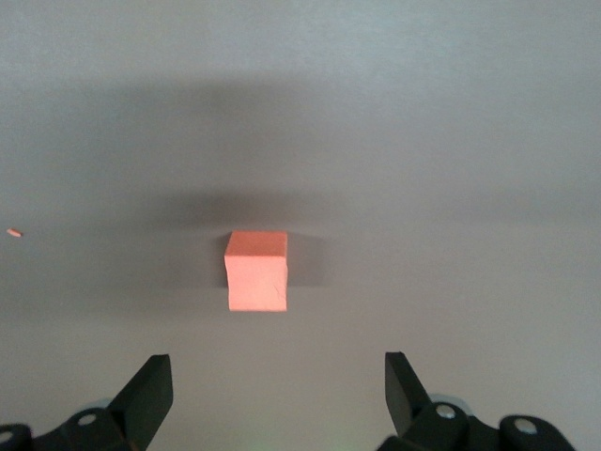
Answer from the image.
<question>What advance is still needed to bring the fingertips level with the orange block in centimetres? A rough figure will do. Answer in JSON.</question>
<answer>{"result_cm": 20}</answer>
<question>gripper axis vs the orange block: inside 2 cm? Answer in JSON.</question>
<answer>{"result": false}</answer>
